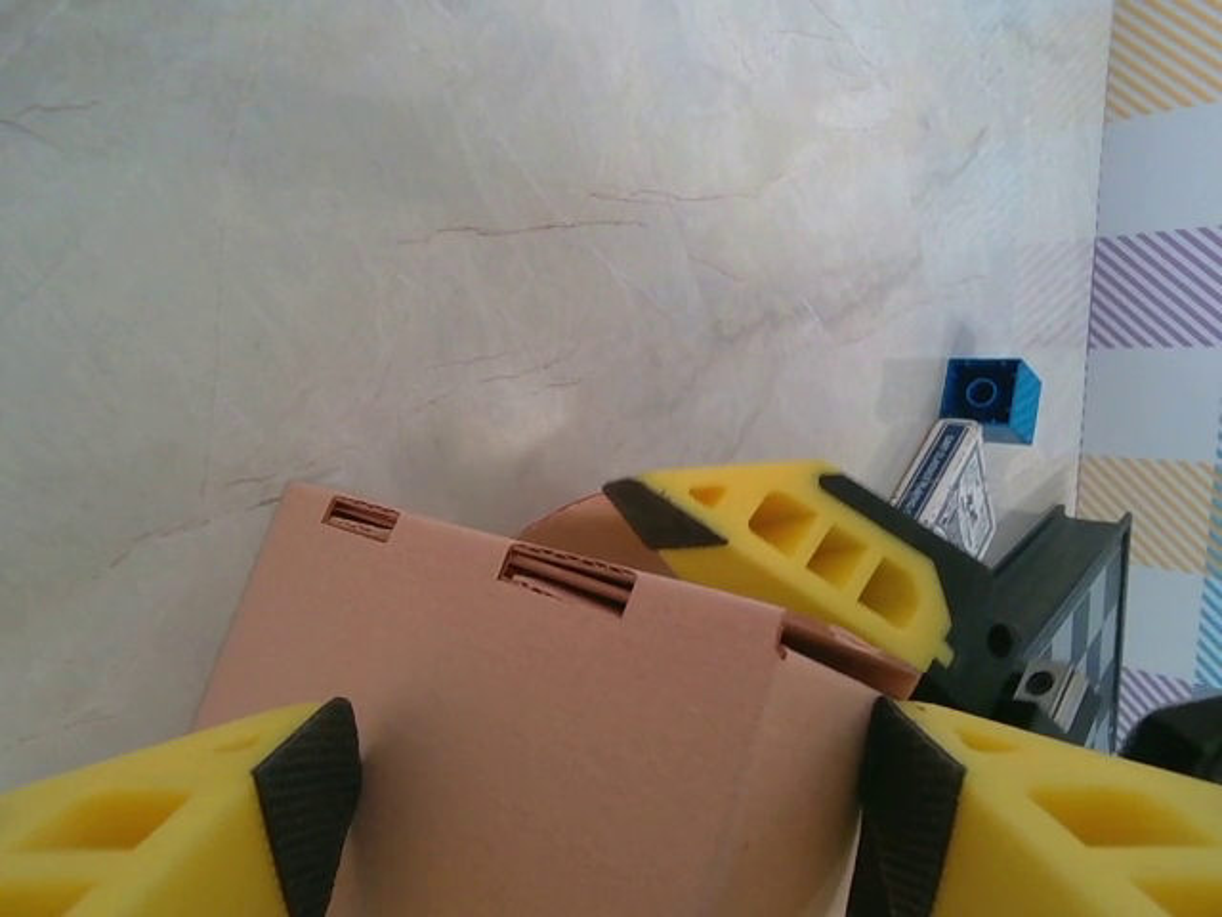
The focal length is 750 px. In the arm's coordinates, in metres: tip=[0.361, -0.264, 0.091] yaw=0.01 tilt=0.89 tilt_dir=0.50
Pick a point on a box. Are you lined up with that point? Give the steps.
Box: at (554, 707)
Spot straight below the gripper: (606, 744)
Error right in the image ≈ -0.009 m
Error up in the image ≈ 0.008 m
Image right, in the arm's axes = (cos(yaw), sin(yaw)) = (cos(0.01), sin(0.01)) = (1.000, 0.010)
Image up, in the arm's axes = (-sin(yaw), cos(yaw)) = (-0.010, 1.000)
Move = error right × image right + error up × image up = -0.009 × (1.000, 0.010) + 0.008 × (-0.010, 1.000) = (-0.009, 0.008) m
Target = tip + move = (0.361, -0.264) + (-0.009, 0.008) = (0.352, -0.256) m
Length of the move = √((-0.009)² + 0.008²) = 0.012 m
Lined up (within 0.02 m)? 0.012 < 0.02, so yes
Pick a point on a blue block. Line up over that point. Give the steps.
Blue block: at (993, 400)
Spot straight below the gripper: (606, 744)
Error right in the image ≈ 0.306 m
Error up in the image ≈ 0.040 m
Image right, in the arm's axes = (cos(yaw), sin(yaw)) = (cos(0.01), sin(0.01)) = (1.000, 0.010)
Image up, in the arm's axes = (-sin(yaw), cos(yaw)) = (-0.010, 1.000)
Move = error right × image right + error up × image up = 0.306 × (1.000, 0.010) + 0.040 × (-0.010, 1.000) = (0.306, 0.043) m
Target = tip + move = (0.361, -0.264) + (0.306, 0.043) = (0.667, -0.221) m
Length of the move = √(0.306² + 0.043²) = 0.309 m
Lined up before moving (within 0.02 m)? 0.309 ≥ 0.02, so no
